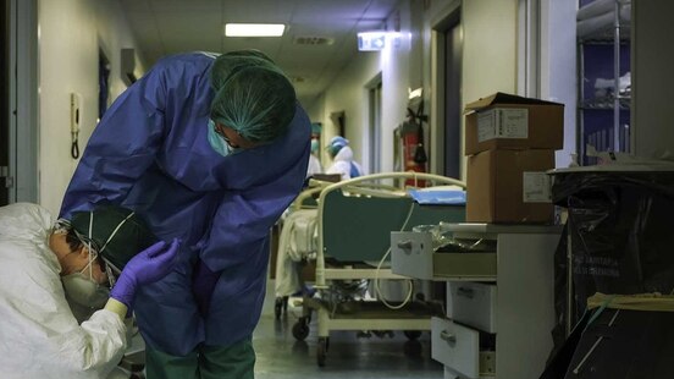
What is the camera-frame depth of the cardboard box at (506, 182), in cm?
287.9
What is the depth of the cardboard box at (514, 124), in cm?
288.9
